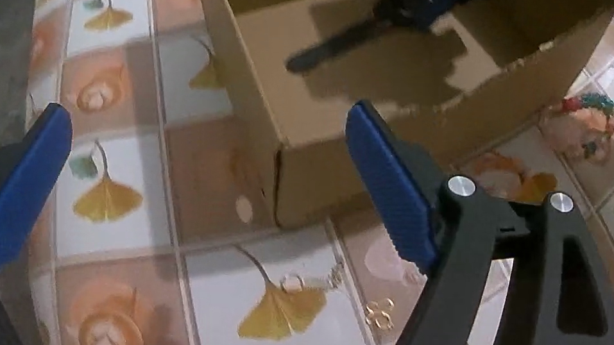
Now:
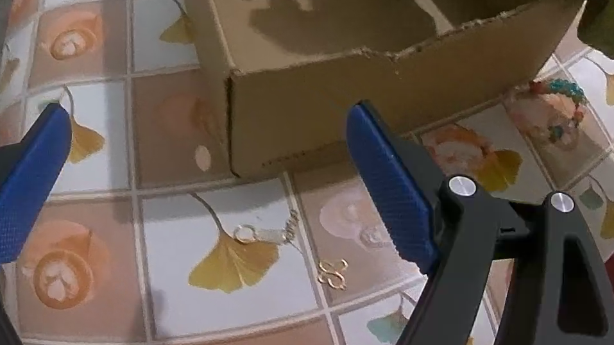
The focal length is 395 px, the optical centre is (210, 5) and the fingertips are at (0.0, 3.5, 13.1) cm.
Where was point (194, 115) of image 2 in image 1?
[232, 165]
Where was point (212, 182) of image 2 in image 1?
[254, 233]
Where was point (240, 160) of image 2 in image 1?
[283, 212]
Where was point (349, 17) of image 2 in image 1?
[389, 57]
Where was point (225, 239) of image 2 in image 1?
[271, 289]
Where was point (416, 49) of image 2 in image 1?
[462, 99]
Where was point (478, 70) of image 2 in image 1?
[516, 102]
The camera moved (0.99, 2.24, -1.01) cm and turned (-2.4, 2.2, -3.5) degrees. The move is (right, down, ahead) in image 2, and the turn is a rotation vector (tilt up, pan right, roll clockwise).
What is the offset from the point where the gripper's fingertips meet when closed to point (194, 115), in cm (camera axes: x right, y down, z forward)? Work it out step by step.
Same point in image 1: (232, 165)
Lens distortion: too large to triangulate
Depth: about 26.9 cm
Right of the camera: about -1.2 cm
Down from the camera: about 7.7 cm
From the fingertips = (right, down, depth) - fingertips = (-1.2, 7.7, 26.9) - (0.0, 3.5, 13.1) = (-1.2, 4.2, 13.8) cm
Between the fingers? no
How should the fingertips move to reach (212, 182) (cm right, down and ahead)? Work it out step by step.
Same point in image 1: (254, 233)
Lens distortion: too large to triangulate
Depth: about 23.0 cm
Right of the camera: about 0.1 cm
Down from the camera: about 11.1 cm
From the fingertips = (right, down, depth) - fingertips = (0.1, 11.1, 23.0) - (0.0, 3.5, 13.1) = (0.1, 7.6, 9.9) cm
Between the fingers? no
